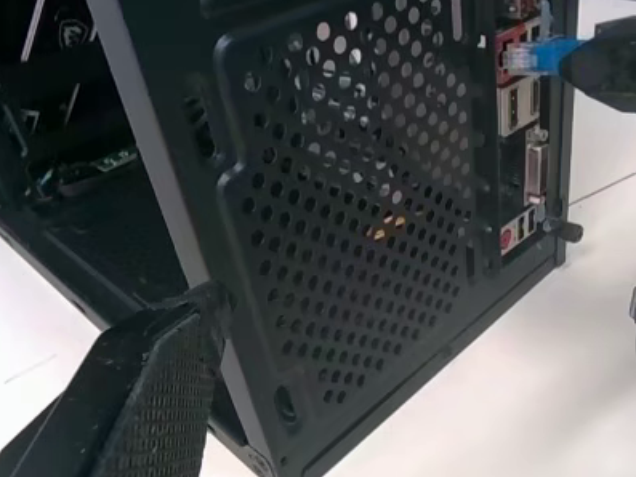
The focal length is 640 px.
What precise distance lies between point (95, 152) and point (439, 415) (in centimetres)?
35.4

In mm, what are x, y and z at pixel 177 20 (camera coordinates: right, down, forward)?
(-32, -51, 150)

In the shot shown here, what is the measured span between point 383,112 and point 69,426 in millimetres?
157

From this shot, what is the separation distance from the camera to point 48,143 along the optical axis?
0.48 m

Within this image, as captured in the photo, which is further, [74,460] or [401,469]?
[401,469]

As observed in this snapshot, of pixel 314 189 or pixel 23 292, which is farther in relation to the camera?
pixel 23 292

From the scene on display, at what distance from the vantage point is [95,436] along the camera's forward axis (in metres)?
0.07

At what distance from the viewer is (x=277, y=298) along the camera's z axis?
195mm

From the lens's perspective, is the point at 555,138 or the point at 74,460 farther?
the point at 555,138

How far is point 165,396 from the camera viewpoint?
78 millimetres

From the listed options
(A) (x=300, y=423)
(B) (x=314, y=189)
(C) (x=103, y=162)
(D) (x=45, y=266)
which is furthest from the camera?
(C) (x=103, y=162)

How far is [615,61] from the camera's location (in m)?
0.19

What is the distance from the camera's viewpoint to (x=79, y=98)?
482 millimetres

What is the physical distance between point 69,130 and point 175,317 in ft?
1.44

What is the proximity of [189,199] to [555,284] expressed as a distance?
0.21 meters

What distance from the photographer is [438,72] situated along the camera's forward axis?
0.21 metres

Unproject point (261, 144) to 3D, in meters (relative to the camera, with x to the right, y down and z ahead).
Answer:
(-0.015, -0.025, 0.175)

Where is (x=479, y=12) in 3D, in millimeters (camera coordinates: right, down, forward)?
(56, -79, 217)

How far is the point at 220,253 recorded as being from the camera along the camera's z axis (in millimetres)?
177

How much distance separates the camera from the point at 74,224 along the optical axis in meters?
0.42

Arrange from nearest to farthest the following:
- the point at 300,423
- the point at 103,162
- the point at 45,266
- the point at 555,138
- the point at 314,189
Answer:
the point at 314,189, the point at 300,423, the point at 555,138, the point at 45,266, the point at 103,162

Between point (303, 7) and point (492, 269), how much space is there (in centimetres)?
15.3

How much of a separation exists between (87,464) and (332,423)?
180 millimetres
